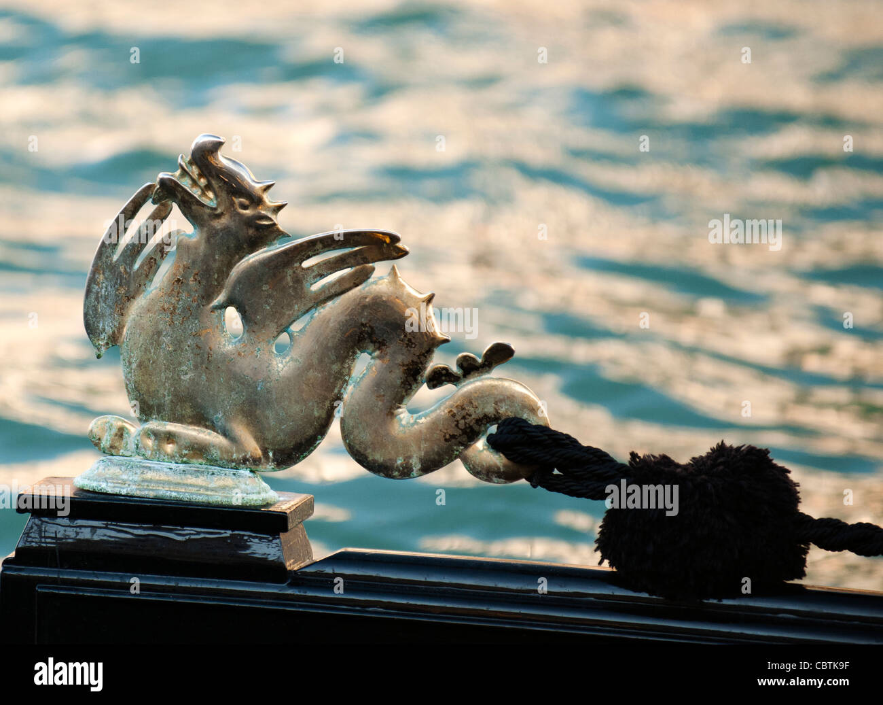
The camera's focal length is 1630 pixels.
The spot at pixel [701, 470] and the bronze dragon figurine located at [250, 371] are 0.283 m apart.
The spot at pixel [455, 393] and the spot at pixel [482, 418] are 0.023 m apart.
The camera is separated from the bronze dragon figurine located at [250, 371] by 1.013 m.
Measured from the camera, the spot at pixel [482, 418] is 0.999 m away.
